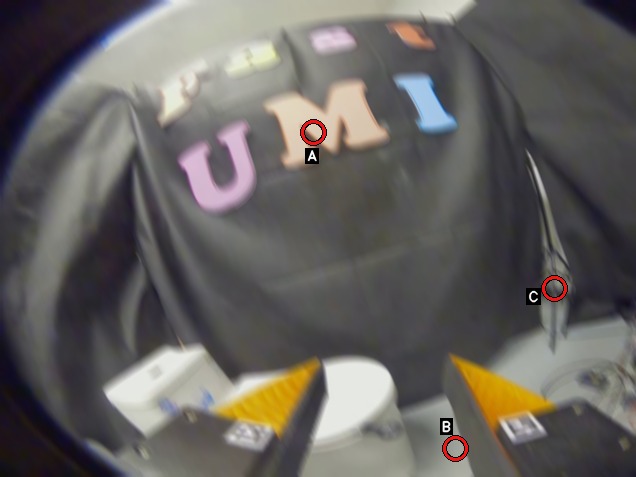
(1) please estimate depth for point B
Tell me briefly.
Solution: 434 mm from the camera.
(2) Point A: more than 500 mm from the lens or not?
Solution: yep
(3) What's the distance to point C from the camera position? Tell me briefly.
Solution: Close to 728 mm.
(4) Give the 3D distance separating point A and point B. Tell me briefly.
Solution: Estimated: 1263 mm.
